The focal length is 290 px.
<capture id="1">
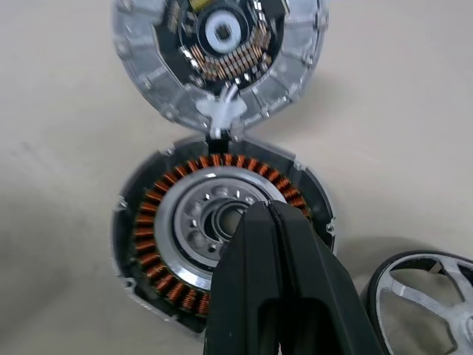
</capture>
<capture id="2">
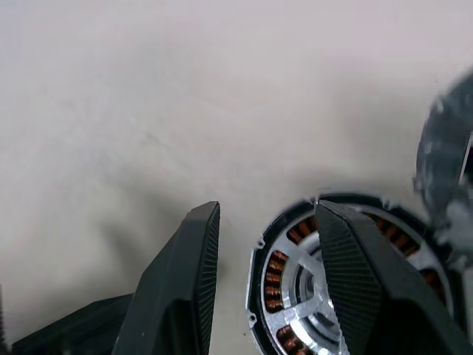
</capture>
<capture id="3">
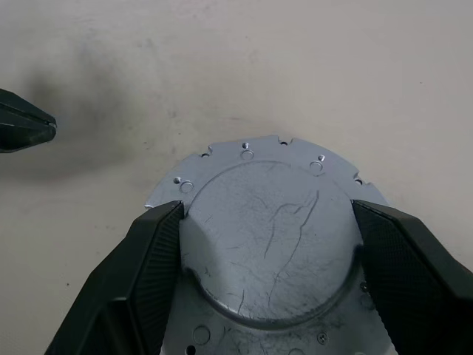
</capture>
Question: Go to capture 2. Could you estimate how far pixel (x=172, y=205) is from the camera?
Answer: The camera is 19.3 cm from pixel (x=172, y=205).

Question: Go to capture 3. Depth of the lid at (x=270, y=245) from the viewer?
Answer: Depth: 8.8 cm.

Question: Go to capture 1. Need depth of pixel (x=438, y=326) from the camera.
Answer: It's about 12.7 cm away.

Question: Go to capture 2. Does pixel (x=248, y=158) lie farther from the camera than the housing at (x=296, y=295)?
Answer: Yes

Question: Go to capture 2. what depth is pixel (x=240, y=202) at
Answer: The depth is 18.0 cm.

